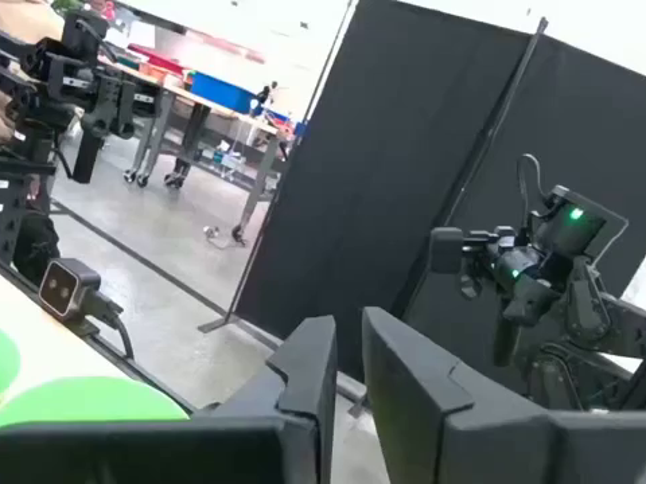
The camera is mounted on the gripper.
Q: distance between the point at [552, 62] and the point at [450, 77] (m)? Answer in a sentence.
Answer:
The point at [552, 62] and the point at [450, 77] are 0.32 m apart.
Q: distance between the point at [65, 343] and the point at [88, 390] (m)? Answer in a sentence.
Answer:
The point at [65, 343] and the point at [88, 390] are 0.13 m apart.
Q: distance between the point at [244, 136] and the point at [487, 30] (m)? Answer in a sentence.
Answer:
The point at [244, 136] and the point at [487, 30] are 2.38 m apart.
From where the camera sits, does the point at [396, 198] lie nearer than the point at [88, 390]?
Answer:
No
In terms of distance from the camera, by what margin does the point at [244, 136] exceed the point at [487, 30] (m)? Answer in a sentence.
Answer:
From the camera, the point at [244, 136] is more distant than the point at [487, 30] by 2.07 m.
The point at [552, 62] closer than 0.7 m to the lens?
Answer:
No
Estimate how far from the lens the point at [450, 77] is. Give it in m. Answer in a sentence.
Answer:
The distance from the camera to the point at [450, 77] is 1.41 m.
